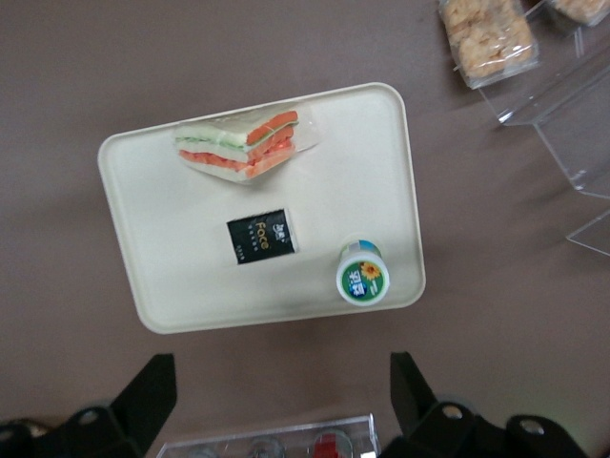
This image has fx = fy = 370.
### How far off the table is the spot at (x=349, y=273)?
Around 8.4 centimeters.

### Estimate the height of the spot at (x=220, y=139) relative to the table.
Around 8.7 centimeters.

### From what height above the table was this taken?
Around 44.4 centimeters.

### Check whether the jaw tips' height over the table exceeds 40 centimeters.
Nope.

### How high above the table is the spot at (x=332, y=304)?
Around 0.0 centimeters.

